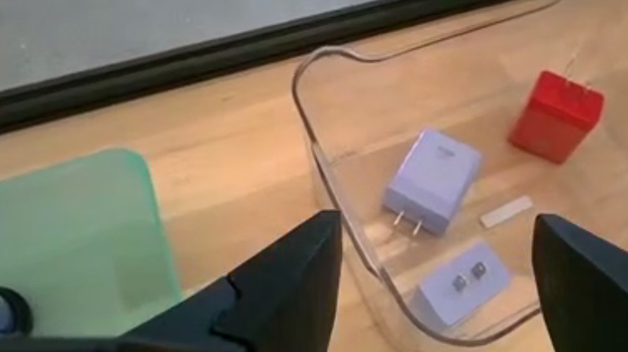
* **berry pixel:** not visible
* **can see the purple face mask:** no
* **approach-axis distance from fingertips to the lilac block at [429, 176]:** 217 millimetres
